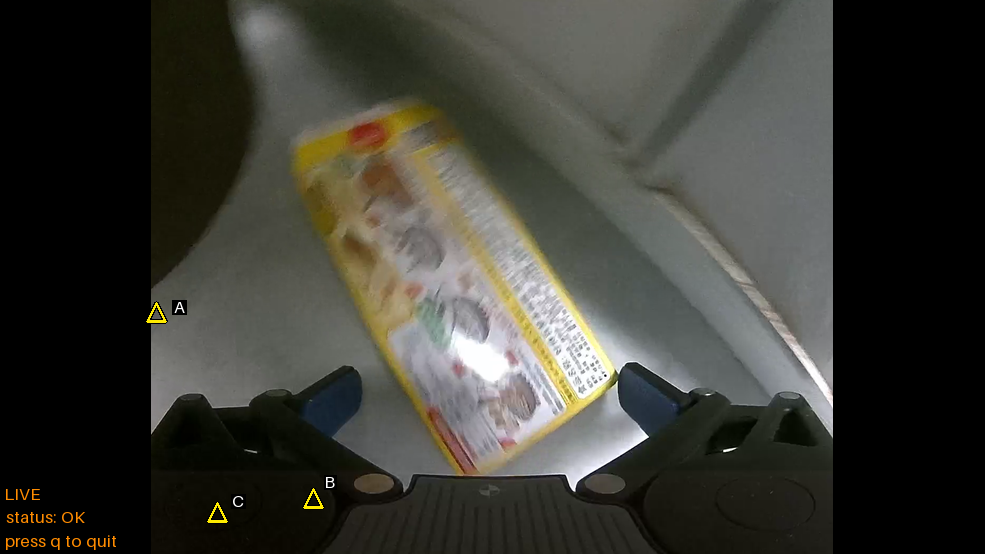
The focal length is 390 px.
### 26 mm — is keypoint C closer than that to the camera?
No

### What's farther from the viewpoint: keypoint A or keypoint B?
keypoint A

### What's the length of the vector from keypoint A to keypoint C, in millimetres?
135

